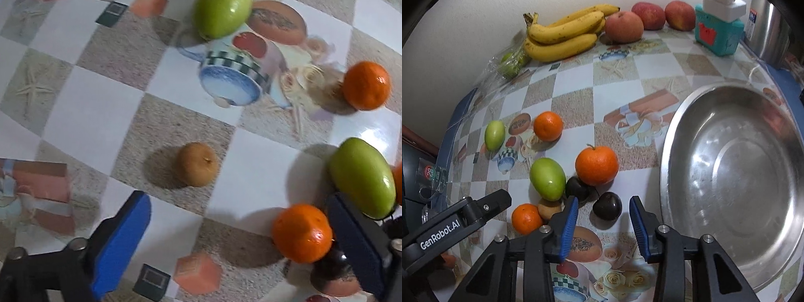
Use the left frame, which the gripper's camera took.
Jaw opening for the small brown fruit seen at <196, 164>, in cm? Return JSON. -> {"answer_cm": 2.6}
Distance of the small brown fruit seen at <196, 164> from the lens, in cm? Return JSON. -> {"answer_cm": 13.1}
